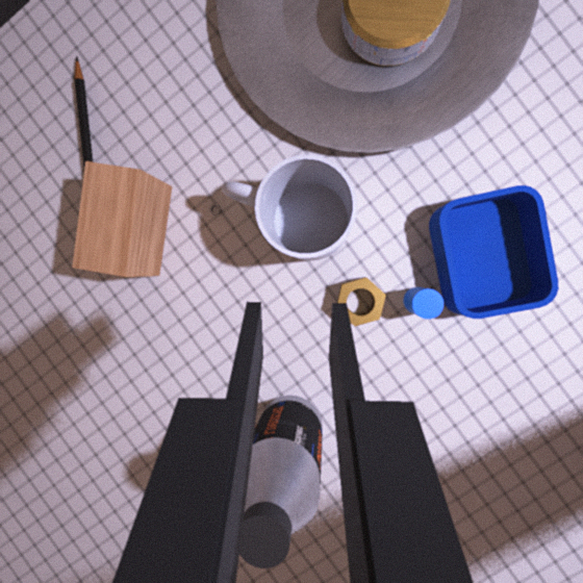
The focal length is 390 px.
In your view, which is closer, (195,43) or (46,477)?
(195,43)

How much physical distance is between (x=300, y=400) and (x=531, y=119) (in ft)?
1.051

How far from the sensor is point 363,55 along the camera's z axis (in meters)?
0.339

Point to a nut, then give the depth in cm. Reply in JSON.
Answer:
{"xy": [374, 306], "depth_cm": 34.3}

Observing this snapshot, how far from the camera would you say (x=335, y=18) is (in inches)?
13.74

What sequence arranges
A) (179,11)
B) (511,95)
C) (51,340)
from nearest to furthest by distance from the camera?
(511,95) < (179,11) < (51,340)

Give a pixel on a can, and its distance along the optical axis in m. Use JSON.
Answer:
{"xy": [391, 28], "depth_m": 0.312}

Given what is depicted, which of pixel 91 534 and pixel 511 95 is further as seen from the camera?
pixel 91 534

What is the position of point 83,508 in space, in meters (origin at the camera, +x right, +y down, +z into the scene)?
(-0.211, 0.221, 0.401)

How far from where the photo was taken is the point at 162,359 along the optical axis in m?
0.385

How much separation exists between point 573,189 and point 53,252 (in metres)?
0.484

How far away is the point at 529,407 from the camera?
1.163 ft

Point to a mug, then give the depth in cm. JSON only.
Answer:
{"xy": [302, 206], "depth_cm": 36.0}

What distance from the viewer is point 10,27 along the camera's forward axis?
38.2 centimetres

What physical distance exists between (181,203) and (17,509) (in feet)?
1.179

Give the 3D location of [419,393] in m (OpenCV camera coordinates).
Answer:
(0.117, 0.093, 0.363)

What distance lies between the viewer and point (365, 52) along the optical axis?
1.093 feet

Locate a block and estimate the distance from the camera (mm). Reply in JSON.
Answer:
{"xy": [121, 221], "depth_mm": 315}

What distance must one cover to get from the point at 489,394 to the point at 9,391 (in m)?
0.469

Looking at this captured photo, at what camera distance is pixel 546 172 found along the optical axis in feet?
1.125

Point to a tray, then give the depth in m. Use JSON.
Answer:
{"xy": [495, 253], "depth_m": 0.347}

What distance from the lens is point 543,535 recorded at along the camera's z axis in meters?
0.359

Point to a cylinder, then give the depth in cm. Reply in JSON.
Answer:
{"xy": [424, 302], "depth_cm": 31.9}
